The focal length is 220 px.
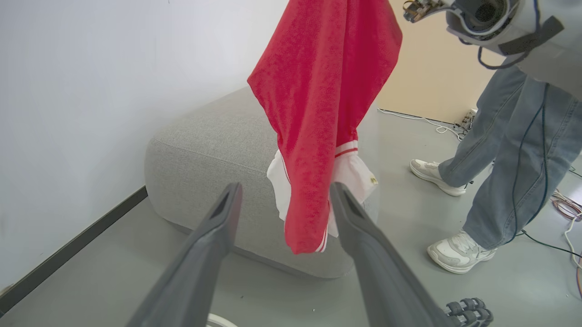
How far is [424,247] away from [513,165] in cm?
37.0

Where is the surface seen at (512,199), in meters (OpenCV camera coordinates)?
(0.641, 0.118, 0.609)

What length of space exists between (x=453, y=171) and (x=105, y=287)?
1.286 metres

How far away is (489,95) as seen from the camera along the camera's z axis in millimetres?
801

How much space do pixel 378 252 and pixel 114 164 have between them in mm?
791

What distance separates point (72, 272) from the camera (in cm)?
53.6

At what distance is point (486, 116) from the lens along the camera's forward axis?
2.682ft

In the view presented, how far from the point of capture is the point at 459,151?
36.65 inches

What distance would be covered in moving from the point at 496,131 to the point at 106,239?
4.418ft

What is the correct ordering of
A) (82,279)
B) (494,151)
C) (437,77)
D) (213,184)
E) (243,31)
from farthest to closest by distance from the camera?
(437,77) → (243,31) → (494,151) → (82,279) → (213,184)

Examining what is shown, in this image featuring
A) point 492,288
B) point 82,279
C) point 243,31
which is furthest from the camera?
point 243,31

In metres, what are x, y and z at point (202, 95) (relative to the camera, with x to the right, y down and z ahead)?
(-0.368, -0.266, 0.934)

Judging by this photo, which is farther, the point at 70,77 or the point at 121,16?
the point at 121,16

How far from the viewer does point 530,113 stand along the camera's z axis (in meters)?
0.540

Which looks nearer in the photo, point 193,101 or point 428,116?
point 193,101

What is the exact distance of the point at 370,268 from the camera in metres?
0.065

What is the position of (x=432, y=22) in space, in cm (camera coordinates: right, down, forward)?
(99.5, -95.6, 150.0)

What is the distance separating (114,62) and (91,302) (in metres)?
0.590

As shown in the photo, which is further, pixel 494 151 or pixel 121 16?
pixel 494 151

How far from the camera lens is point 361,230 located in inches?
2.90

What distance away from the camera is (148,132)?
725mm

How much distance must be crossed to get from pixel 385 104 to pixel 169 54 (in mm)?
1702

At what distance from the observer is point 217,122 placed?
1.740ft
